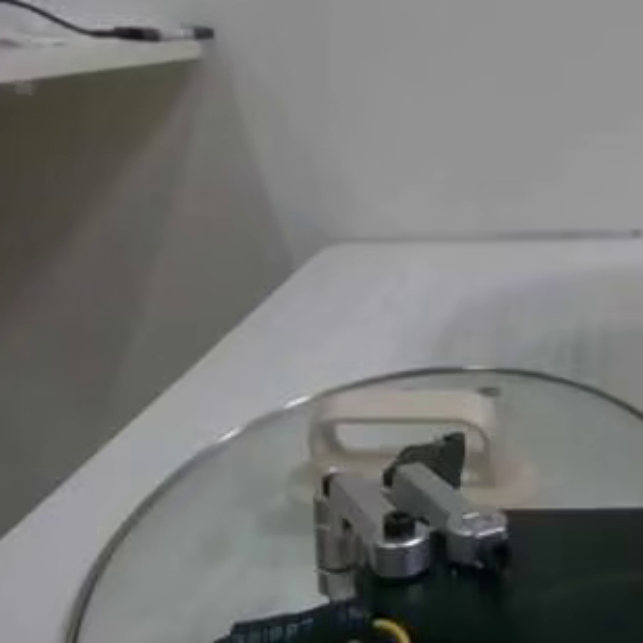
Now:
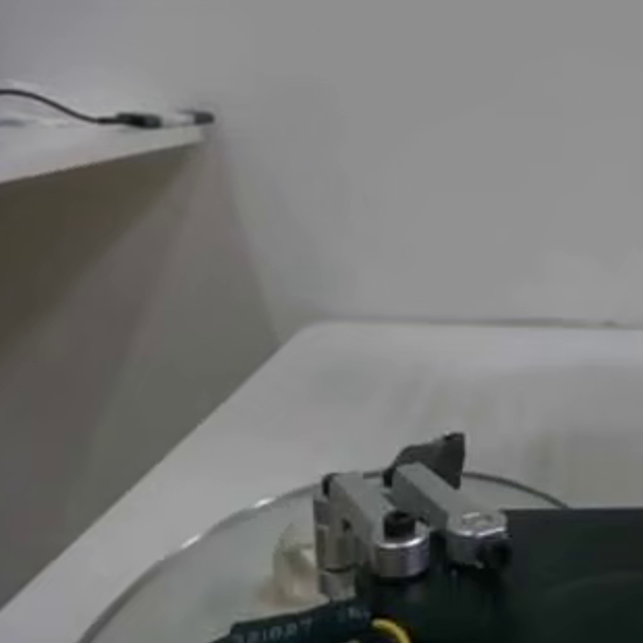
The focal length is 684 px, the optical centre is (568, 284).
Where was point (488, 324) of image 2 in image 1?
[508, 238]
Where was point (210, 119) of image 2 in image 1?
[210, 34]
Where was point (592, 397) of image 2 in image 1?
[620, 298]
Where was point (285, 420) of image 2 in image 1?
[308, 330]
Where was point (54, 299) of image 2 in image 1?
[66, 233]
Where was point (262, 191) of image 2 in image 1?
[268, 109]
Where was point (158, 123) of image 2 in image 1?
[157, 36]
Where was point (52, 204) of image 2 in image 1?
[55, 133]
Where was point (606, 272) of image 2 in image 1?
[628, 179]
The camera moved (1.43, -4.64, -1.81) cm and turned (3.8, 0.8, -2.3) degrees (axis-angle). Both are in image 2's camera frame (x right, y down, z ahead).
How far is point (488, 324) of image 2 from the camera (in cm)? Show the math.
Same point in image 1: (508, 238)
Lens distortion: small
With the camera's turn undone = (508, 238) rotated by (-3.8, -0.8, 2.3) degrees = (500, 281)
Shift in y = 281 - 324 = -43 px
Pixels from centre = 281 - 284 = -3 px
Depth = (focal length * move down - pixels from centre * move ahead) / shift = (684 * (-4.64) - (-3) * (-1.81)) / (-43) = (-3173.76 - 5.43) / (-43) = -3179.19 / (-43) = 73.9 cm
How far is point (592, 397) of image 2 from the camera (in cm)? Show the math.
Same point in image 1: (620, 298)
Lens distortion: small
With the camera's turn undone = (620, 298) rotated by (-3.8, -0.8, 2.3) degrees = (609, 345)
Shift in y = 345 - 397 = -52 px
Pixels from centre = 345 - 284 = 61 px
Depth = (focal length * move down - pixels from centre * move ahead) / shift = (684 * (-4.64) - 61 * (-1.81)) / (-52) = (-3173.76 - (-110.41)) / (-52) = -3063.35 / (-52) = 58.9 cm
